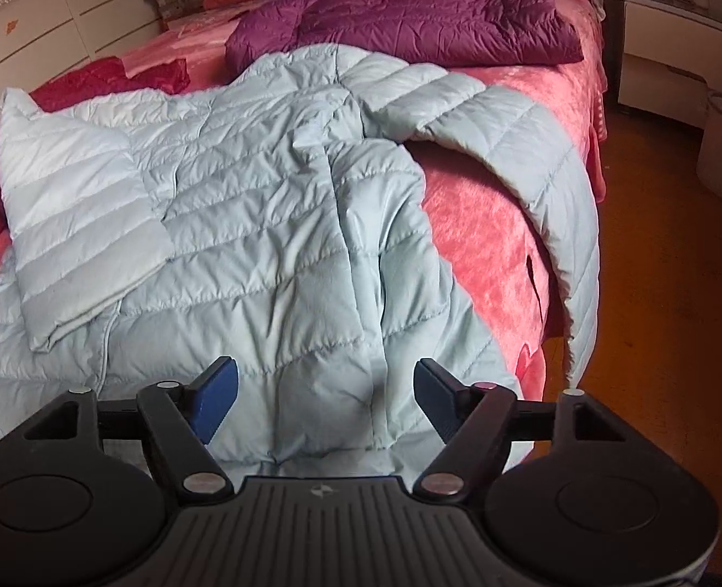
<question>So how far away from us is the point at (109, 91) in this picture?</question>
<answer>44.2 cm</answer>
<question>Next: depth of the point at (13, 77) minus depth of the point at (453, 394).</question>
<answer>122.8 cm</answer>
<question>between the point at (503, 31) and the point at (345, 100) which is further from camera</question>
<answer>the point at (503, 31)</answer>
